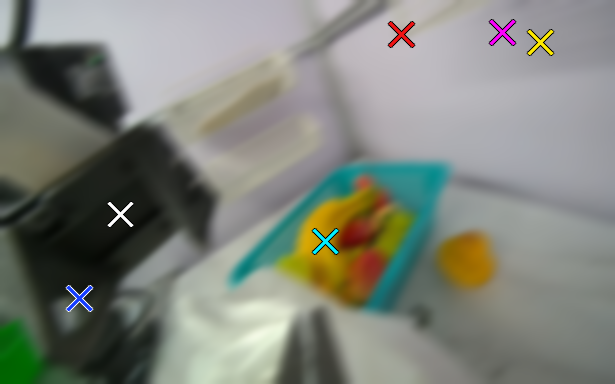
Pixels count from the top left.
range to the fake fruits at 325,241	0.367 metres.
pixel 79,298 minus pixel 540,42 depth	-0.162 metres.
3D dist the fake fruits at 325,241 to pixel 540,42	0.384 metres.
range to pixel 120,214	0.158 metres.
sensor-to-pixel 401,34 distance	0.269 metres.
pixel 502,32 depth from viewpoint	0.328 metres.
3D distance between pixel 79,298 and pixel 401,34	0.364 metres.
